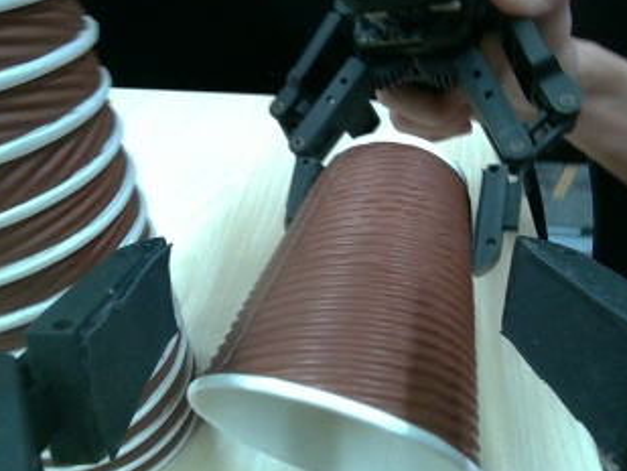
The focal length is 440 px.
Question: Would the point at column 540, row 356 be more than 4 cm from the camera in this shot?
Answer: Yes.

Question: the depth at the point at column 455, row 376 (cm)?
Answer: The camera is 11.0 cm from the point at column 455, row 376.

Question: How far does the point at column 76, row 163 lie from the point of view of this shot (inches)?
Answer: That's 4.6 in.

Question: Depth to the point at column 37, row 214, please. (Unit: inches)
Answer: Somewhere near 4.3 in.

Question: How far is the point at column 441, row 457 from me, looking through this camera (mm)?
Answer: Somewhere near 97 mm.

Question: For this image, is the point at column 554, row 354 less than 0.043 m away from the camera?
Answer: No.

